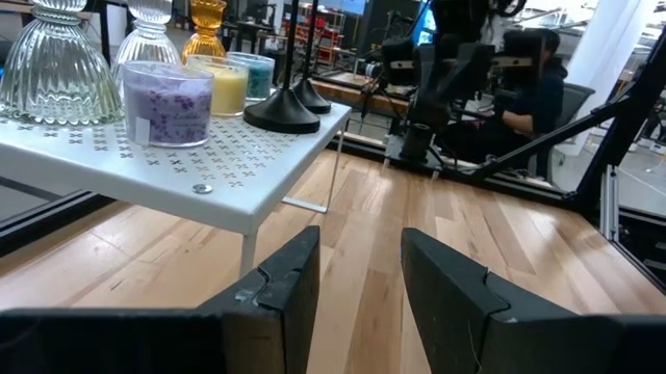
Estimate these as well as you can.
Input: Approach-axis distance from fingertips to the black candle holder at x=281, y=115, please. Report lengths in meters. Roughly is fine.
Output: About 0.20 meters, forward only.
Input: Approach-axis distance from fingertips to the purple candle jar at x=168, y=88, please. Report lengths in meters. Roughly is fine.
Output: About 0.12 meters, forward only.
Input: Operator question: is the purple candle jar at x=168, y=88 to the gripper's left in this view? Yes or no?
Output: Yes
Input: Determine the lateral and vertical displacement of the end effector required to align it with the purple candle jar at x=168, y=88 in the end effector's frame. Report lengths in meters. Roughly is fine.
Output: In gripper coordinates, pointing the fingers straight at the purple candle jar at x=168, y=88 calls for a shift of 0.11 meters left and 0.04 meters up.
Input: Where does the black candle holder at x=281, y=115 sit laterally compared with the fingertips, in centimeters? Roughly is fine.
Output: 6 centimeters left to line up with the black candle holder at x=281, y=115.
